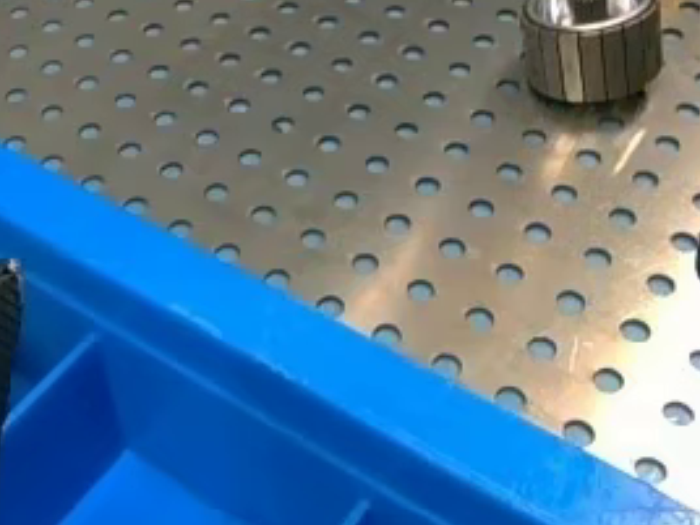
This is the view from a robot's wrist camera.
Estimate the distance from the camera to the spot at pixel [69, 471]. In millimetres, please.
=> 182
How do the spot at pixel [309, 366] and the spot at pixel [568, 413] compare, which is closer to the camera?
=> spot at pixel [309, 366]
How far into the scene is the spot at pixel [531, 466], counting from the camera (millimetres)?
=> 136
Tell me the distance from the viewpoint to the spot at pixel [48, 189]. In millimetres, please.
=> 171
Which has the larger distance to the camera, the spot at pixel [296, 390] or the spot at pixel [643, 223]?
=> spot at pixel [643, 223]
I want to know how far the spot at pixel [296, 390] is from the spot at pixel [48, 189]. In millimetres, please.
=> 58
